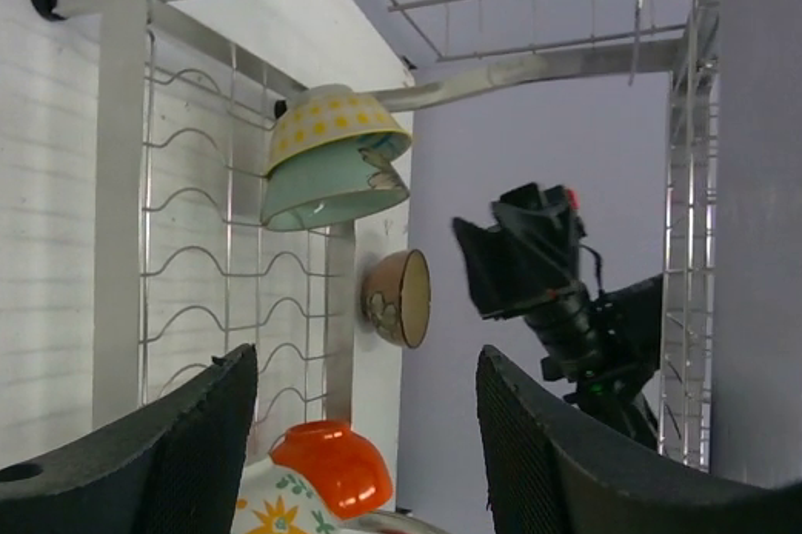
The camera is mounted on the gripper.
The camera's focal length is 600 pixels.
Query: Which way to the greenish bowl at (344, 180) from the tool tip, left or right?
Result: left
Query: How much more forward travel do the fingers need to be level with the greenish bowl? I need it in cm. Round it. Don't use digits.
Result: twenty-seven centimetres
